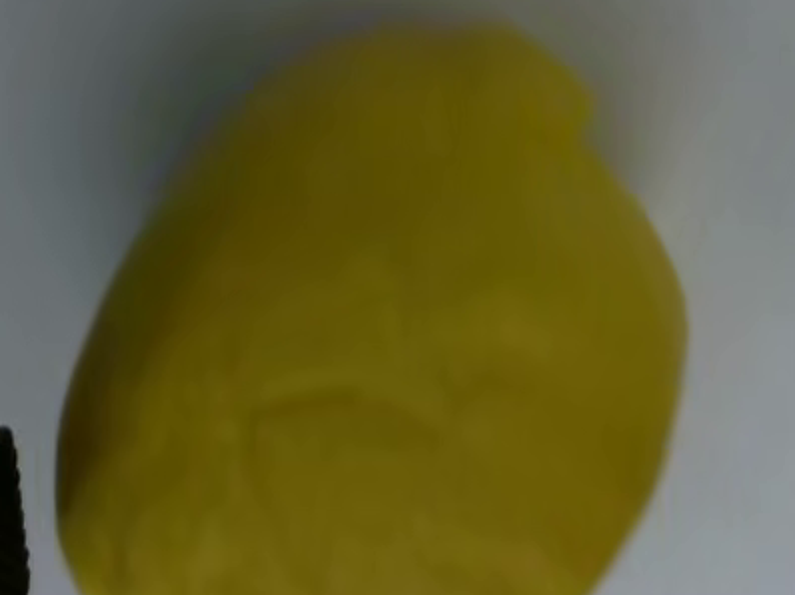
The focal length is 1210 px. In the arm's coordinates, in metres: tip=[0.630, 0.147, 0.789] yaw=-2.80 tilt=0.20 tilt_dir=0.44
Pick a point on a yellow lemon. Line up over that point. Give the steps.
Yellow lemon: pixel (374, 344)
Where the gripper would land: (417, 464)
Error right in the picture ≈ -0.004 m
Error up in the picture ≈ 0.012 m
Picture right, in the arm's axes = (cos(yaw), sin(yaw)) = (cos(-2.80), sin(-2.80)) = (-0.942, -0.335)
Picture up, in the arm's axes = (-sin(yaw), cos(yaw)) = (0.335, -0.942)
Move = error right × picture right + error up × picture up = -0.004 × (-0.942, -0.335) + 0.012 × (0.335, -0.942) = (0.008, -0.010) m
Goal = tip + move = (0.630, 0.147) + (0.008, -0.010) = (0.638, 0.137) m
Distance to move = √(0.008² + (-0.010)²) = 0.013 m
Lined up already (within 0.02 m)? 0.013 < 0.02, so yes
